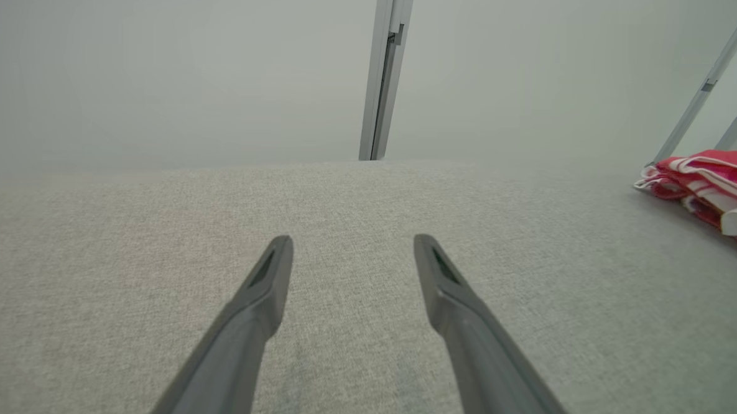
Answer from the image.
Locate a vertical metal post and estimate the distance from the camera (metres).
(385, 71), 0.571 m
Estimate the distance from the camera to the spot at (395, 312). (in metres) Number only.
0.164
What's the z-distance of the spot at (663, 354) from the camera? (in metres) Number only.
0.165
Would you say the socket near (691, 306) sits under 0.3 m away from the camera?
socket not visible
